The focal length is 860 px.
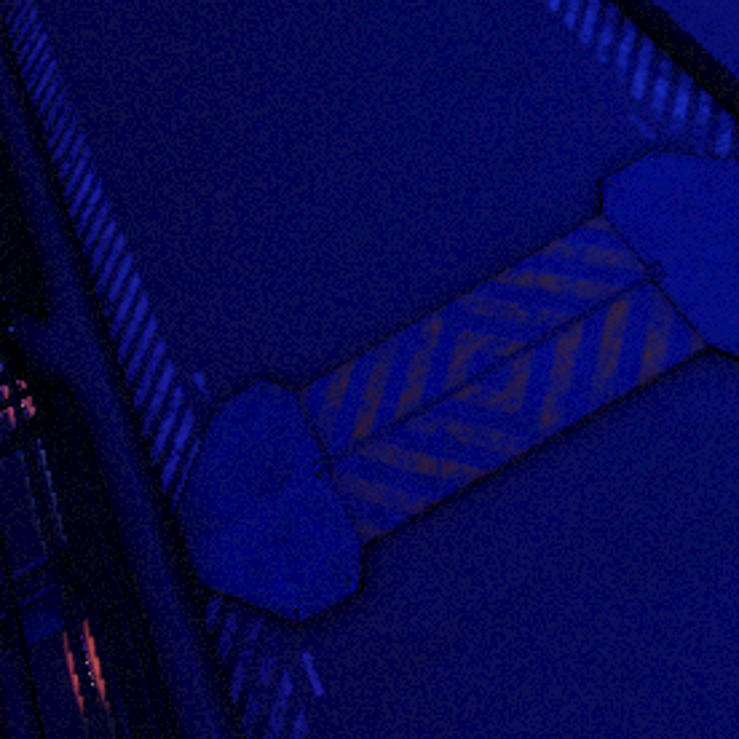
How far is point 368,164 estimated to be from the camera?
4489mm

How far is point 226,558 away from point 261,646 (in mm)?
388

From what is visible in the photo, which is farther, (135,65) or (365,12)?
(135,65)

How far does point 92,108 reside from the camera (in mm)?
5167

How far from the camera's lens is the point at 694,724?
337 centimetres

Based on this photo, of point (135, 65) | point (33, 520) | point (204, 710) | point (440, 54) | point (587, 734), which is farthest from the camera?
point (33, 520)

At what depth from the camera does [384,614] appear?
3752 millimetres

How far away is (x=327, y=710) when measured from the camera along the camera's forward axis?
12.1ft

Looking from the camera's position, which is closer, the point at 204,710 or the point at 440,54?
the point at 204,710

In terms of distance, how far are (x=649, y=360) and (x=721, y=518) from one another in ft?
2.17

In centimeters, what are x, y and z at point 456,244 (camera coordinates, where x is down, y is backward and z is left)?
(-64, -420, -42)

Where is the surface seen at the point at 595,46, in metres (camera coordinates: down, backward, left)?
(-1.72, -4.37, -1.19)

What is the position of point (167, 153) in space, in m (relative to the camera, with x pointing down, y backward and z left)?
(-1.29, -4.88, 1.21)

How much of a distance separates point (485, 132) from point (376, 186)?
636mm

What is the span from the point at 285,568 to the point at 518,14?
3.13 meters

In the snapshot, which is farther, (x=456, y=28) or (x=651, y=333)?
(x=456, y=28)

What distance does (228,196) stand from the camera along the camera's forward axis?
4653 mm

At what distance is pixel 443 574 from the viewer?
147 inches

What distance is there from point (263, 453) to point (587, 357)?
152cm

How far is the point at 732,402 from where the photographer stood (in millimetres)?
3664

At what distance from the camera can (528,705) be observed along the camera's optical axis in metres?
3.52

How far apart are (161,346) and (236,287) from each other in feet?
1.62

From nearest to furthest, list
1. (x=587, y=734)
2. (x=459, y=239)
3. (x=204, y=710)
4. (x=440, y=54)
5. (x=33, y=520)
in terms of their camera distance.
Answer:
(x=587, y=734), (x=204, y=710), (x=459, y=239), (x=440, y=54), (x=33, y=520)
